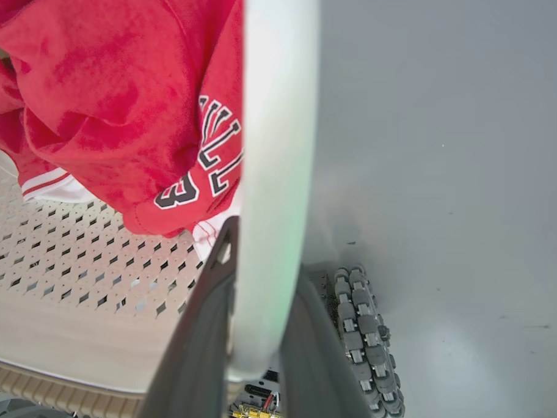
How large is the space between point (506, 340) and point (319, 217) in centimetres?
35.7

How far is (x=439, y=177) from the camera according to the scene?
432 mm

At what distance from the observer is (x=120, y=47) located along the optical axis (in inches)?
5.61

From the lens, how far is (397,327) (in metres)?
0.531

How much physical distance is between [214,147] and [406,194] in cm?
36.3

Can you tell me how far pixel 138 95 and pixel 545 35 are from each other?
0.473 metres

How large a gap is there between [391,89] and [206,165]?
341mm

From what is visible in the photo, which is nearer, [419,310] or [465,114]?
[465,114]

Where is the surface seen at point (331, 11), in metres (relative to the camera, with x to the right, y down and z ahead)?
(0.068, -0.256, 0.392)

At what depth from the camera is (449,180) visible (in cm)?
43.2

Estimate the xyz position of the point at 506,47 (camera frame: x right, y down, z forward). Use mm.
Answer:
(276, -195, 380)

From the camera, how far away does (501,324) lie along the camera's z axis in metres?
0.493

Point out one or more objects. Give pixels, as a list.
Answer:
- basket wall [12,252]

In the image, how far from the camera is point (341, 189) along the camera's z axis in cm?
46.2

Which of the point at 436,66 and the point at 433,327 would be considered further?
the point at 433,327

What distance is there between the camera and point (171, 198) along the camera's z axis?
16.4 centimetres

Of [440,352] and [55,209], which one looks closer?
[55,209]

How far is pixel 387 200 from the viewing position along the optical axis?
17.88 inches
